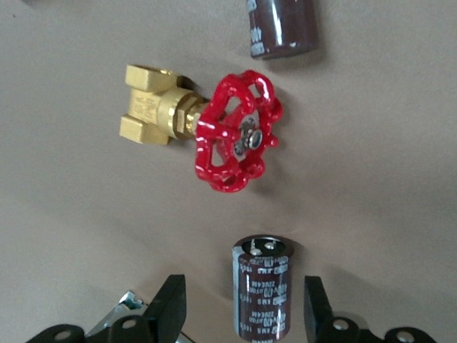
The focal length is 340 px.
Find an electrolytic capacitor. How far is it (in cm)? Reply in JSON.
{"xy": [262, 288], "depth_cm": 15.9}
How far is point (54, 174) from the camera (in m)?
0.205
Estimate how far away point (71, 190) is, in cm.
20.5
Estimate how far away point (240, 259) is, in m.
0.161
